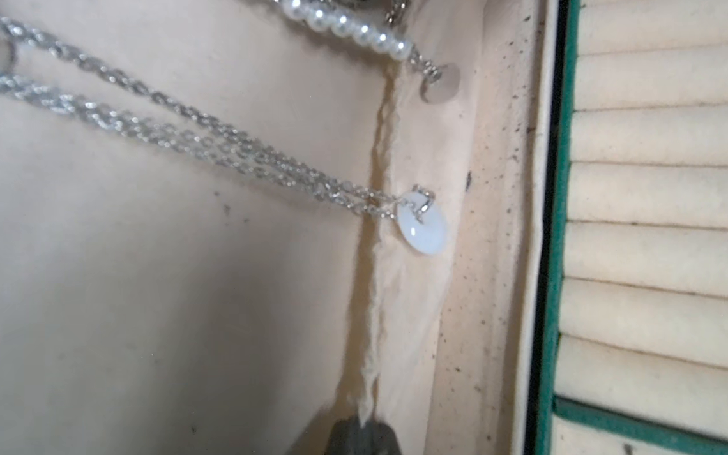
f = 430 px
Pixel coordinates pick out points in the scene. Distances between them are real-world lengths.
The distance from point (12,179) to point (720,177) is 0.14 m.
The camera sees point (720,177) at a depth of 0.10 m.
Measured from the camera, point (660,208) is 0.11 m away.
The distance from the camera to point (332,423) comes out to 0.09 m.
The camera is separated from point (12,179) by 0.05 m.
